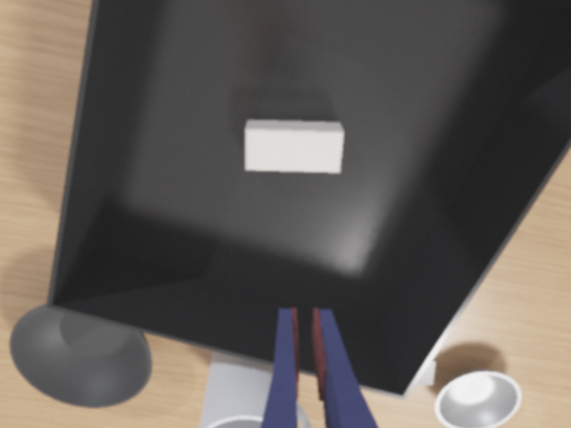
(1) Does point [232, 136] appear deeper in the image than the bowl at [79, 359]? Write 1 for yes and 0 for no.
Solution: 0
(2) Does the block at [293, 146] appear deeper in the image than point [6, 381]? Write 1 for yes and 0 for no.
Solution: 0
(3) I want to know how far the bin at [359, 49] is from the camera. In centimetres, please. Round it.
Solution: 32 cm
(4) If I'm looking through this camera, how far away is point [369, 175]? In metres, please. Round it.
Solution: 0.37 m
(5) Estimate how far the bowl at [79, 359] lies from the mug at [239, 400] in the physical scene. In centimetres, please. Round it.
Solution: 19 cm
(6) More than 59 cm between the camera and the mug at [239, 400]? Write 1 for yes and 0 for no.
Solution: 0
